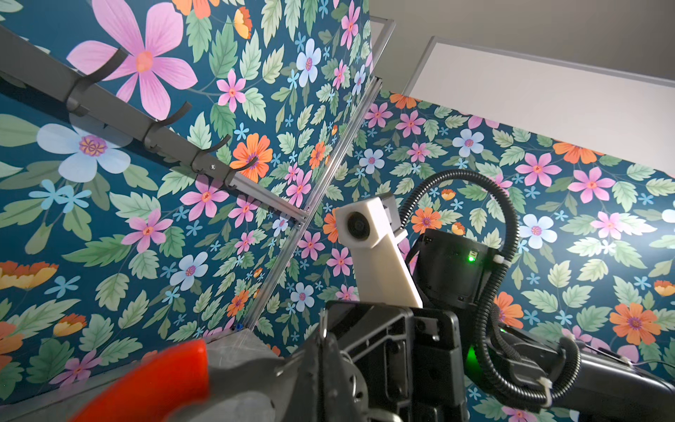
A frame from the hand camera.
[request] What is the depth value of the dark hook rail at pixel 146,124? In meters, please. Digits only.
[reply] 0.295
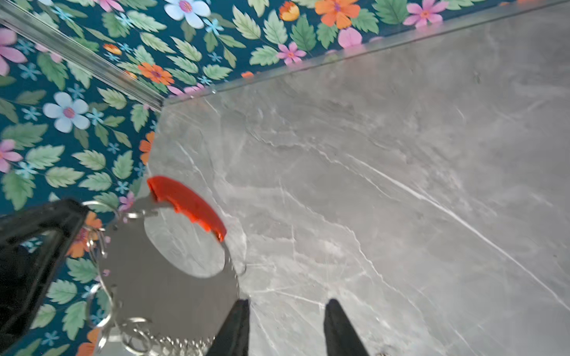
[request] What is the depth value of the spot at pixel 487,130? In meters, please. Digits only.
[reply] 0.327
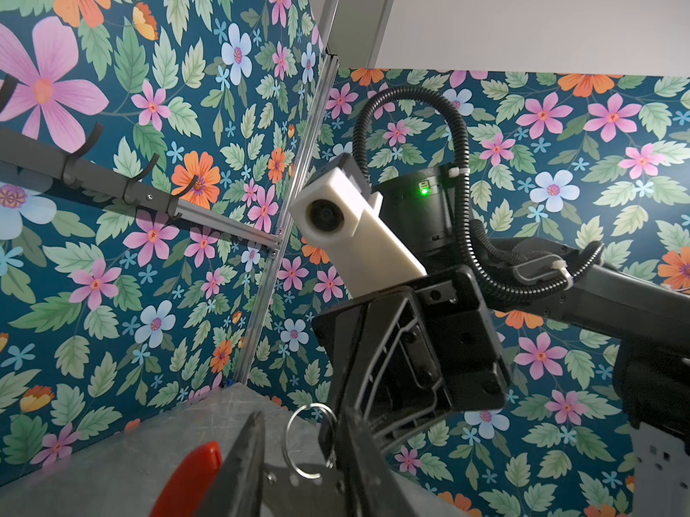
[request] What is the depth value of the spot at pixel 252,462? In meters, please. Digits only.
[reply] 0.066
